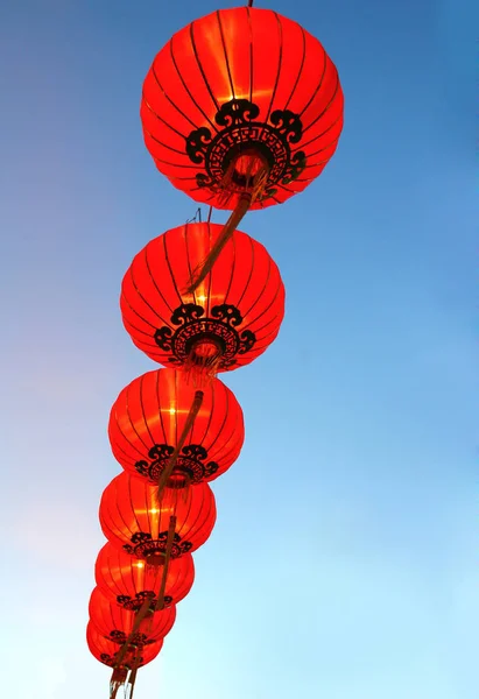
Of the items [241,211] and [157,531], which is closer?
[241,211]

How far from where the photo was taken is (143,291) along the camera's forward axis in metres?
3.33

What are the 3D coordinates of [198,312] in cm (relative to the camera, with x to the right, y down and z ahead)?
(-21, -19, 332)

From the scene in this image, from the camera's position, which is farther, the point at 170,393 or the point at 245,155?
the point at 170,393

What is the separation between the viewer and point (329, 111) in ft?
9.45

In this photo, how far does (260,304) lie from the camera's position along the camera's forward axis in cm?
342

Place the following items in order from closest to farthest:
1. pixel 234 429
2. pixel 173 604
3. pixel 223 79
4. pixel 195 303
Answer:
pixel 223 79 → pixel 195 303 → pixel 234 429 → pixel 173 604

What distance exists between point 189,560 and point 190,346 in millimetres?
2109

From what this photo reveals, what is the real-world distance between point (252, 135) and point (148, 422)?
68.5 inches

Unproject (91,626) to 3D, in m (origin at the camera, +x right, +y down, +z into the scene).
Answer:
(-1.26, 2.36, 5.50)

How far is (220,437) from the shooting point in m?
3.89

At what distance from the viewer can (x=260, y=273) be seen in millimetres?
3393

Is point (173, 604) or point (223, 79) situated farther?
point (173, 604)

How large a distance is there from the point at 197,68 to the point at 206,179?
52 cm

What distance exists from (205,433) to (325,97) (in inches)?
78.0

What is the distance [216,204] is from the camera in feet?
10.5

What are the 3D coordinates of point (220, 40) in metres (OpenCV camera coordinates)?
(-0.08, -1.27, 2.65)

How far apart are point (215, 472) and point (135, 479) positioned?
2.05 feet

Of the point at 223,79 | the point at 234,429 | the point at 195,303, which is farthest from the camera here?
the point at 234,429

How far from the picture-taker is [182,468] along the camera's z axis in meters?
3.89

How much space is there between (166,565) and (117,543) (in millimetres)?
678

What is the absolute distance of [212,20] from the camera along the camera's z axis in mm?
2709

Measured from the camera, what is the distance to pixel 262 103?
271 cm
